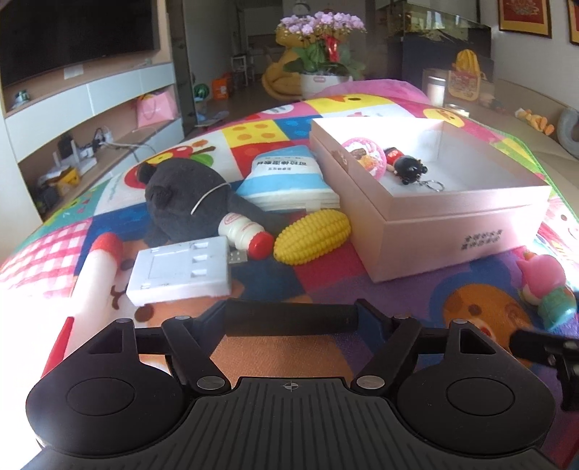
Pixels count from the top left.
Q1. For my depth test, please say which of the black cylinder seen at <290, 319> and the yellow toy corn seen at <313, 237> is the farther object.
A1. The yellow toy corn.

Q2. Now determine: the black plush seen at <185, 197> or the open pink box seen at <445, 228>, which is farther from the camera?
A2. The black plush.

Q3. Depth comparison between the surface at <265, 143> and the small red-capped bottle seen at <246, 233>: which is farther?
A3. The surface at <265, 143>.

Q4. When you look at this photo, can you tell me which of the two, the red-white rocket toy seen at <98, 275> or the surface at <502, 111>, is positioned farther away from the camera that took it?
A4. The surface at <502, 111>.

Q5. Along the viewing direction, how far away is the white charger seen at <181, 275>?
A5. 17.1 cm.

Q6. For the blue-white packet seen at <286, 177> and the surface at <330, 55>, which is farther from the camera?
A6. The surface at <330, 55>.

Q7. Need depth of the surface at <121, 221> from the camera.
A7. 25.9 cm.

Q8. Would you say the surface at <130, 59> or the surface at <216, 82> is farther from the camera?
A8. The surface at <216, 82>.

